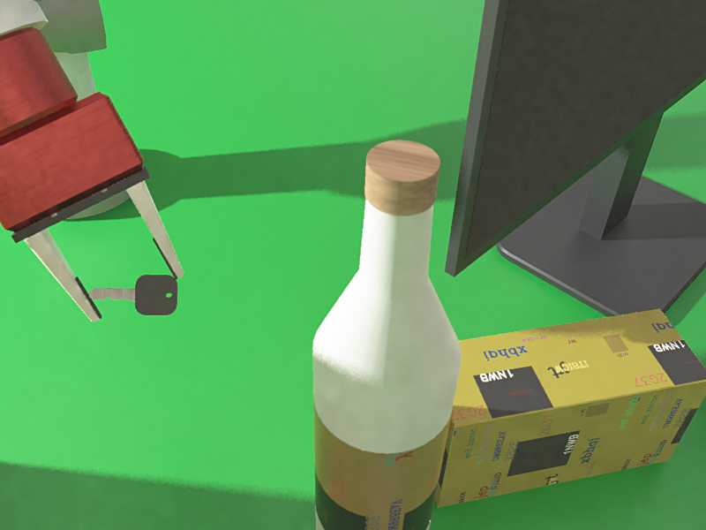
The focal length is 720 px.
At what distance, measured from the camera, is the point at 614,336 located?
1.643 feet

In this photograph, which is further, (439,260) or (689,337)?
(439,260)

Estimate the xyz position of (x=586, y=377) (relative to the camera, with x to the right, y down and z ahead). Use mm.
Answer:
(154, 74, 473)

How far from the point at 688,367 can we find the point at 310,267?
34.4cm

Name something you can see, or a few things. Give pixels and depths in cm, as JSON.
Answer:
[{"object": "box", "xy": [567, 404], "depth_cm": 45.6}, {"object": "key", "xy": [145, 294], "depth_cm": 48.3}, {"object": "bottle", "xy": [386, 360], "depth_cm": 33.2}]

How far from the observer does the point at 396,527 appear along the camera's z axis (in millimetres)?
417

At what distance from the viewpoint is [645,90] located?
0.565 meters

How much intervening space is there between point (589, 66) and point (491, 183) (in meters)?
0.106

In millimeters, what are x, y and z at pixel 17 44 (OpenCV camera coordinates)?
(-190, -125, 407)

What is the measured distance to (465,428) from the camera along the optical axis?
44.6cm

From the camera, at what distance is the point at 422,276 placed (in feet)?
1.050

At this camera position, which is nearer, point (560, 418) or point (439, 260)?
point (560, 418)

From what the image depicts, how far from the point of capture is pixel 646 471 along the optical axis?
532mm

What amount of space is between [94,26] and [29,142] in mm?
249

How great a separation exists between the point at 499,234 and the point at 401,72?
0.561m

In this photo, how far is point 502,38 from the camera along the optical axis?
36.4 cm

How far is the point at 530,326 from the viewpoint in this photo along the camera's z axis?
639 mm
